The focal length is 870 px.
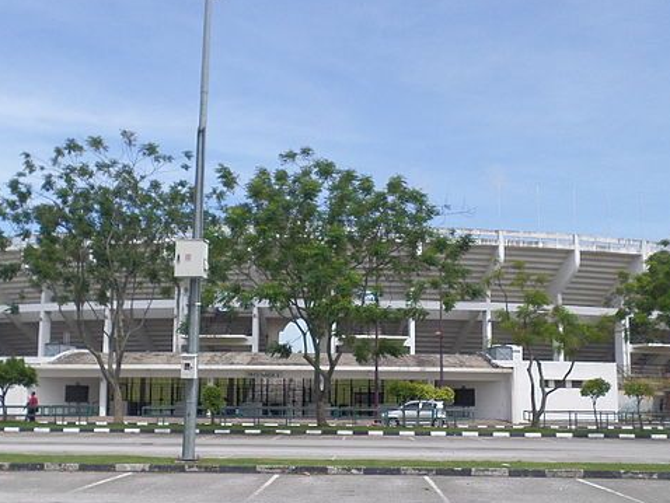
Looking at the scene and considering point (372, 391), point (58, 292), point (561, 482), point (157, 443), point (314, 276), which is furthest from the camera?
point (372, 391)

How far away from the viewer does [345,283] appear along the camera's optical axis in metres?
32.8

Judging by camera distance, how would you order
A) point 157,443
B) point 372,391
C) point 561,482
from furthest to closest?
point 372,391, point 157,443, point 561,482

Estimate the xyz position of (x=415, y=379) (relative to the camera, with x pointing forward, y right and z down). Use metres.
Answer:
(50.71, 4.68, 7.43)

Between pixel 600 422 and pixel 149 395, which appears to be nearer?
pixel 600 422

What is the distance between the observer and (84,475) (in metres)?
15.6

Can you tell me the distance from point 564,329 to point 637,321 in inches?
125

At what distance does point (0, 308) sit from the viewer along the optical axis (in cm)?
6269

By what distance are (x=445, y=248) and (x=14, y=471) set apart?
71.3ft

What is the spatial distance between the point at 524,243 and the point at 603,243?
5.70m

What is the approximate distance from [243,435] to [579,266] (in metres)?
36.0

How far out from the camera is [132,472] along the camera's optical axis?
641 inches

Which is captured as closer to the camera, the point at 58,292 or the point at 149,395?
the point at 58,292

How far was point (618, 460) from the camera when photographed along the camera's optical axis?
826 inches

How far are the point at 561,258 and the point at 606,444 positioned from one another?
3251cm

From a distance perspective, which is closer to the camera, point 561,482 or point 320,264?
point 561,482

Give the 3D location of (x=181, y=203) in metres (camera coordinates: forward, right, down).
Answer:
(36.53, -6.45, -2.00)

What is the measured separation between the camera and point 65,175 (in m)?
36.0

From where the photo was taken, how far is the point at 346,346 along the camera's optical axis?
1521 inches

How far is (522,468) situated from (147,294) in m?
45.1

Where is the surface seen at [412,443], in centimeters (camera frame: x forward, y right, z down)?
(2805, 251, 620)

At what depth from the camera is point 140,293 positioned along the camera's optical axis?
197ft

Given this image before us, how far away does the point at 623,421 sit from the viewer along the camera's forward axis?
45.0 meters
